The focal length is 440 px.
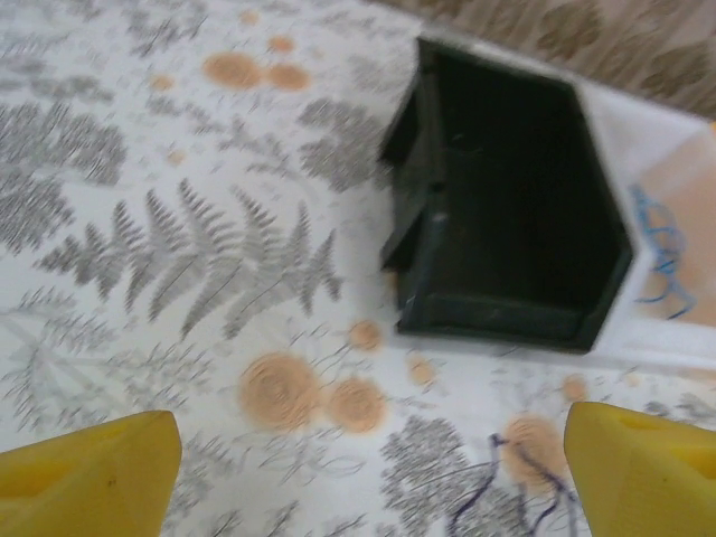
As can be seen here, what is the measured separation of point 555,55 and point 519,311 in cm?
39.0

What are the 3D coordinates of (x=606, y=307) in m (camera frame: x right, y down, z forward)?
(0.136, 0.021, 0.241)

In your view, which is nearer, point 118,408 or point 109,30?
point 118,408

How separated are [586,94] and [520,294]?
0.472 ft

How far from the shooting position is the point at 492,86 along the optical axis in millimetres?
292

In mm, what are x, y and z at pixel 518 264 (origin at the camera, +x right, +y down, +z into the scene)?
(110, -3, 306)

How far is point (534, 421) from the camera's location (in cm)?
25.4

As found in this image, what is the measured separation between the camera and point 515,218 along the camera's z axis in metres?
0.33

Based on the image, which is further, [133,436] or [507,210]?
[507,210]

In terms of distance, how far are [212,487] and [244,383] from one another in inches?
1.90

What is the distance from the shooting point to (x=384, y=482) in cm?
21.5

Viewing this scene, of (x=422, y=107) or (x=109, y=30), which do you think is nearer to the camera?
(x=422, y=107)

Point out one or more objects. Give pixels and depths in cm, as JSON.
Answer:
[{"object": "black bin", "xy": [503, 214], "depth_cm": 32.6}]

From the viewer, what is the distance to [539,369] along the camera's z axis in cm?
27.2

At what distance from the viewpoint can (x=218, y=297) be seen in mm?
236

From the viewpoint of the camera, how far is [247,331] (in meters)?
0.23

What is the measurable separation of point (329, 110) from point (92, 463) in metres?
0.30

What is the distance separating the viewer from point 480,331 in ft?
0.77
